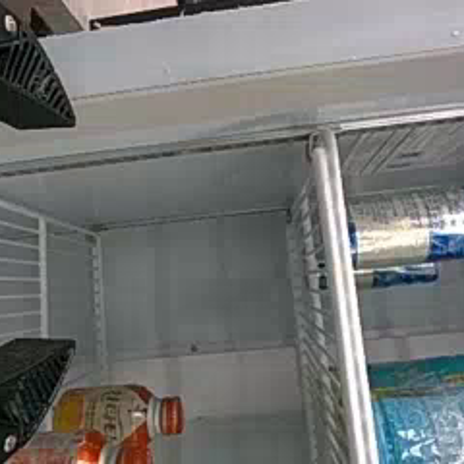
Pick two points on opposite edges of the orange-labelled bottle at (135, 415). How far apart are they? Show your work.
Actual size ≈ 13.2 cm
Edge pixels: (55, 415), (182, 415)
Apparent size = 182 - 55 = 127 px
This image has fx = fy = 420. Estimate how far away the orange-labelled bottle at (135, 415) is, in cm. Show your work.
Depth = focal length * actual size / apparent size = 420 * 13.2 / 127 = 43.7 cm
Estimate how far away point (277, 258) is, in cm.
59.7
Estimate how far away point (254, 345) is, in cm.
59.1
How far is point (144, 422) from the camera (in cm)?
42.0
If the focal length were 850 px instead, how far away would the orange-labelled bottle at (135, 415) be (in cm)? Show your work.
Depth = focal length * actual size / apparent size = 850 * 13.2 / 127 = 88.3 cm
